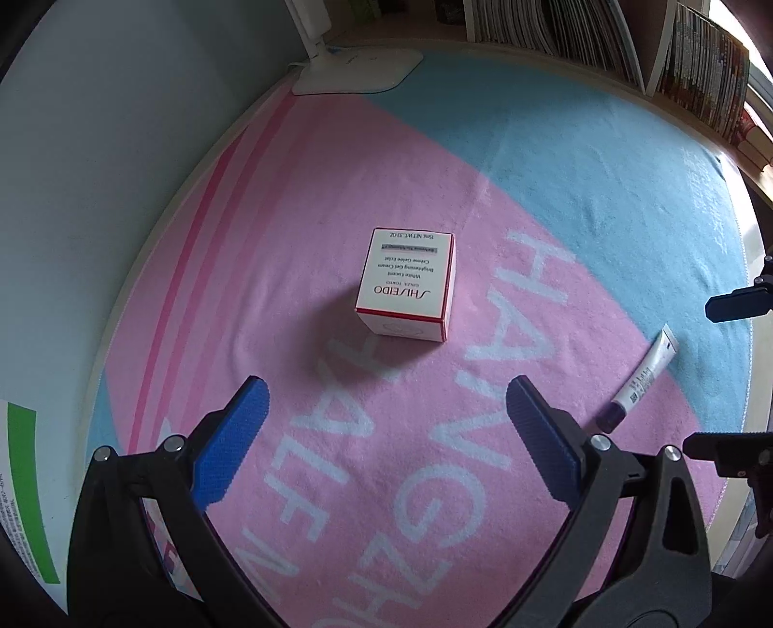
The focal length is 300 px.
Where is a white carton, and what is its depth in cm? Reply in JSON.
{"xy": [409, 273], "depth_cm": 13.2}
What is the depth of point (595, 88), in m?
0.214
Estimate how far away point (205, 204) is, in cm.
25.5
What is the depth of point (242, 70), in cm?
28.8
